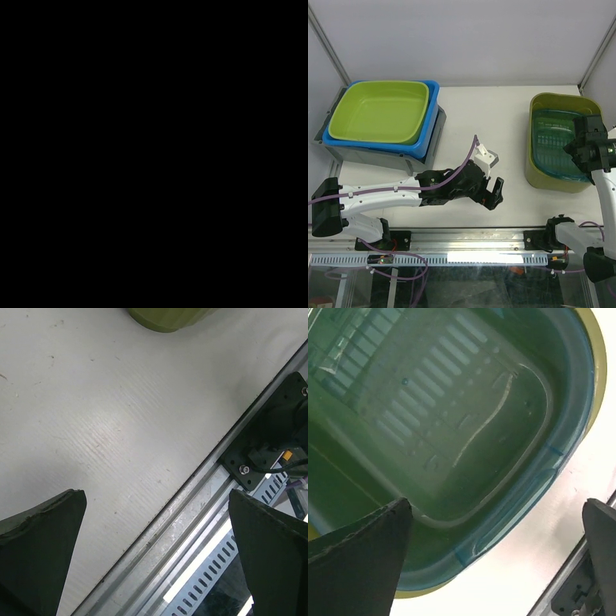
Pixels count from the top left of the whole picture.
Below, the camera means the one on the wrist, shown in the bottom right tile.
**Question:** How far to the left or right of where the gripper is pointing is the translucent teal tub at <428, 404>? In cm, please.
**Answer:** 8.6 cm left

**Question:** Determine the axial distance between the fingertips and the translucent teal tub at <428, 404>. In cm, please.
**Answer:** about 21.4 cm

